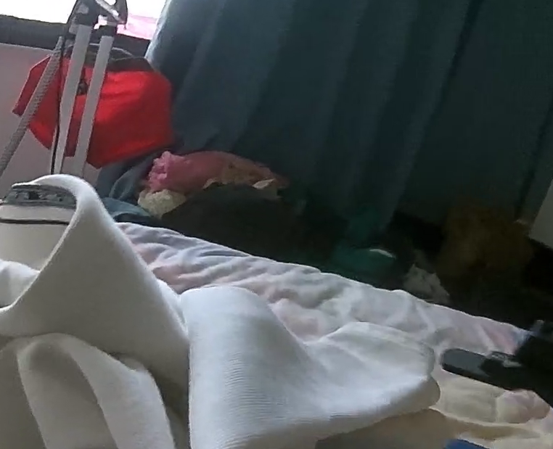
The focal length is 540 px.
The point at (220, 278) and the point at (127, 61): which of them is farther from the lens? the point at (127, 61)
The bed at (347, 297) and the point at (121, 83): which of them is farther from the lens? the point at (121, 83)
The point at (505, 232) and the point at (146, 87): which of them is farther from the lens? the point at (505, 232)
What's the z-distance of the point at (411, 258) from the camera (m)? around 1.52 metres
